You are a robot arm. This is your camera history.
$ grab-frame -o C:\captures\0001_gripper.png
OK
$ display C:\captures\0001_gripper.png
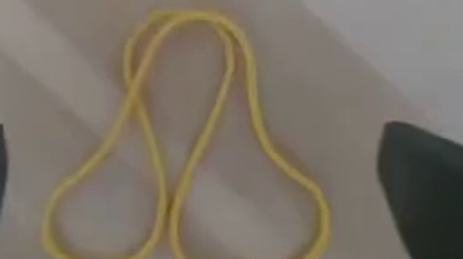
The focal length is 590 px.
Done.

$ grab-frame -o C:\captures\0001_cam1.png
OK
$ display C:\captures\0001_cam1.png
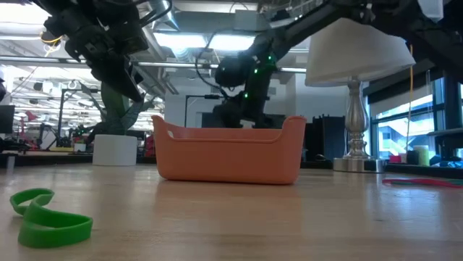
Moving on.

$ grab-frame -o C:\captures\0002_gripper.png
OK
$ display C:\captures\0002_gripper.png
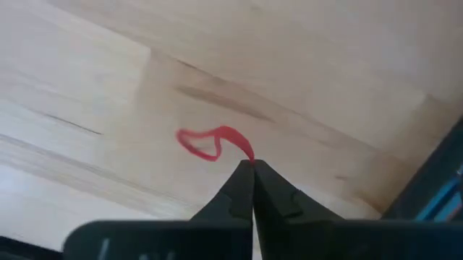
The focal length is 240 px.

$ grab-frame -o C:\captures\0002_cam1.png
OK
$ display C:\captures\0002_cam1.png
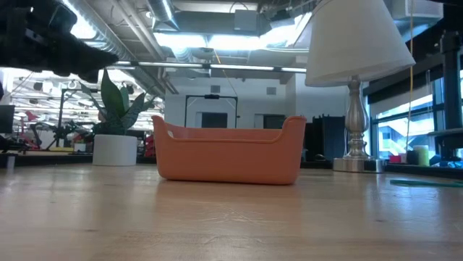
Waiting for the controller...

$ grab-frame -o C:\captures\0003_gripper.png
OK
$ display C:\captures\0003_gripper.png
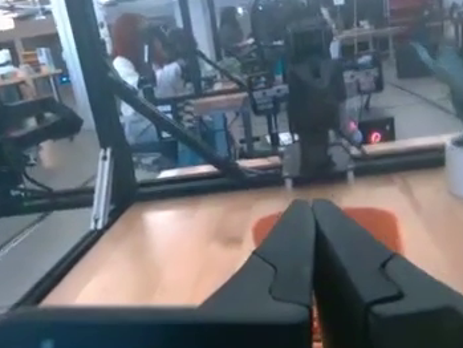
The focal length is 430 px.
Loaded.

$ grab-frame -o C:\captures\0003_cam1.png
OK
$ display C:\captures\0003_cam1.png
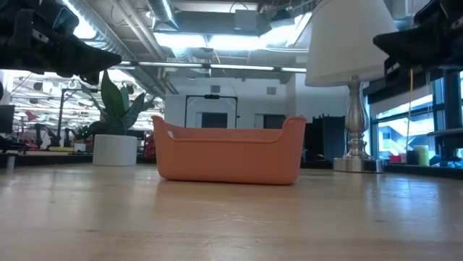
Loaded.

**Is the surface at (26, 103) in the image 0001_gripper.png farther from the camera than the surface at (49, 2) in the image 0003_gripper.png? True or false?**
false

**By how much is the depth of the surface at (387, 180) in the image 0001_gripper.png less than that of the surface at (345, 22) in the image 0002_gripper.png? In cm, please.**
2.6

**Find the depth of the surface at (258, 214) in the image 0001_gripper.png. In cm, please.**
15.9

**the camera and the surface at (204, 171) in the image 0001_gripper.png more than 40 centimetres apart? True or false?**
false

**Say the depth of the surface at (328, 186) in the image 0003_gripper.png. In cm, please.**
73.8

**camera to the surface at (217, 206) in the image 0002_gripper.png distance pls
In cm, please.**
6.3

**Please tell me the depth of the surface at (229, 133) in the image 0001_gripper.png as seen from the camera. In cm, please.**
15.4

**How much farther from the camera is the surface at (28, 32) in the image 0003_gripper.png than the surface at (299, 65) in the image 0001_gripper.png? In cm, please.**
429.3

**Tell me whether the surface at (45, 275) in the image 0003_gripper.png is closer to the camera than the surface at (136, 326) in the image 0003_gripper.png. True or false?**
false

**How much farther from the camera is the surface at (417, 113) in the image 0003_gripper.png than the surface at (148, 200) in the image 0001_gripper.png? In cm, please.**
321.4

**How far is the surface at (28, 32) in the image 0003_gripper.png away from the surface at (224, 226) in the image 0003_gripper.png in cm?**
455.8

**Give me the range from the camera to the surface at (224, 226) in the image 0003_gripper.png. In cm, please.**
65.2

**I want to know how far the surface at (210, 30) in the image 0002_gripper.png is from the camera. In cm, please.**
13.6

